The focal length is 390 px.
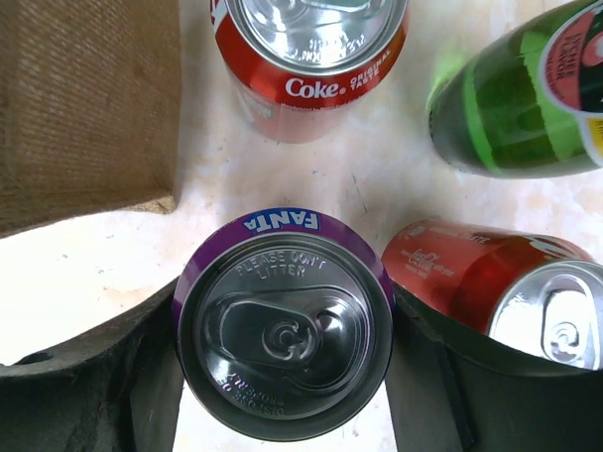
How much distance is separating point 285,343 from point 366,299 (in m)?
0.023

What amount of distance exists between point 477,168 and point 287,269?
140 millimetres

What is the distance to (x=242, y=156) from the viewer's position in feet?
0.737

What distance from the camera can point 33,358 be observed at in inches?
2.99

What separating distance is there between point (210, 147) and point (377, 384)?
166mm

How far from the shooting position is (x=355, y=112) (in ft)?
0.748

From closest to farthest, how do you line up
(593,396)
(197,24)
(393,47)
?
(593,396) < (393,47) < (197,24)

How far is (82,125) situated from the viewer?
0.387 ft

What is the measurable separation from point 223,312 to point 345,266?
0.106 ft

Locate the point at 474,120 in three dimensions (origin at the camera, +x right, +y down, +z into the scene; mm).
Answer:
(78, -48, 176)

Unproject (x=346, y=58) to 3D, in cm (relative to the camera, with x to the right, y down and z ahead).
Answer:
(1.3, -4.9, 11.5)

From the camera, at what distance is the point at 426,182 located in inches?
9.25

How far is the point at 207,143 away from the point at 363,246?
0.485ft

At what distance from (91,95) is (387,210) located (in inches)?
6.53

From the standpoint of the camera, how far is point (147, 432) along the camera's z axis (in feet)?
0.315

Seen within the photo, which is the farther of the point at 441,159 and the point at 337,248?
the point at 441,159

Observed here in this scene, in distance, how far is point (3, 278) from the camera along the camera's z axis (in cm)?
21.8

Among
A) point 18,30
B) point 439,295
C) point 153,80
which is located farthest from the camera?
point 153,80

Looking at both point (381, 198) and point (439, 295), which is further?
point (381, 198)

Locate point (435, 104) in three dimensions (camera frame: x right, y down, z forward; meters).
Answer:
(0.076, -0.069, 0.220)

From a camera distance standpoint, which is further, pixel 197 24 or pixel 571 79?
pixel 197 24

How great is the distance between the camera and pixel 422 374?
10.1cm

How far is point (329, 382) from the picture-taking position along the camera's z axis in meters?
0.098
